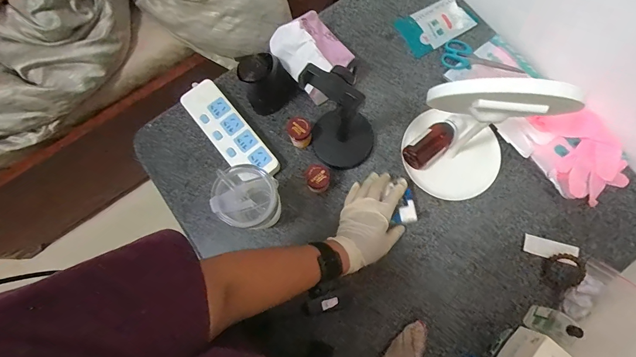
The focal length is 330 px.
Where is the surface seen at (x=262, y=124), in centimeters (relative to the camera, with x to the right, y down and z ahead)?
(-10.6, -10.4, 63.9)

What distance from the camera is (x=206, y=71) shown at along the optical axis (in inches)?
39.96

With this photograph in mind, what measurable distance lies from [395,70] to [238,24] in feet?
1.617

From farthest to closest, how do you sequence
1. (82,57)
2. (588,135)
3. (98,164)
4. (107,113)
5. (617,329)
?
(98,164) → (107,113) → (82,57) → (588,135) → (617,329)

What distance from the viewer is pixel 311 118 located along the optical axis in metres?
0.646

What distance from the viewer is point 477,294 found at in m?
0.541

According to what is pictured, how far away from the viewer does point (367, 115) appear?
620 mm

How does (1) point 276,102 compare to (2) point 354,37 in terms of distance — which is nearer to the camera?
(1) point 276,102

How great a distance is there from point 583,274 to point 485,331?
6.96 inches

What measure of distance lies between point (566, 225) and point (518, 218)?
0.078 metres

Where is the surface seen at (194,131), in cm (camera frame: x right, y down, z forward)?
(-22.9, -8.6, 61.8)

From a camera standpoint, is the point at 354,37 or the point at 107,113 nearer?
the point at 354,37

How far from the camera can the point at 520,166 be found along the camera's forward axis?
0.591 metres

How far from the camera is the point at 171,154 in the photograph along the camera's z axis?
2.009ft

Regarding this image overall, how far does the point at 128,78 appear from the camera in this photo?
0.896 meters

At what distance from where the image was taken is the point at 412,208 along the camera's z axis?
0.560 meters

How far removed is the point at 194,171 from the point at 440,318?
1.620 feet

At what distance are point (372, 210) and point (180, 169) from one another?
35.5 centimetres

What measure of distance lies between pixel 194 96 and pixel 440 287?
0.543 metres

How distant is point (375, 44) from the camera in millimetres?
665

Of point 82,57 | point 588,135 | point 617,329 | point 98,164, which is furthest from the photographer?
point 98,164

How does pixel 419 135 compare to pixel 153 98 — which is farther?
pixel 153 98

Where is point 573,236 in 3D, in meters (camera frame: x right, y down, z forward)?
(0.430, 0.098, 0.563)
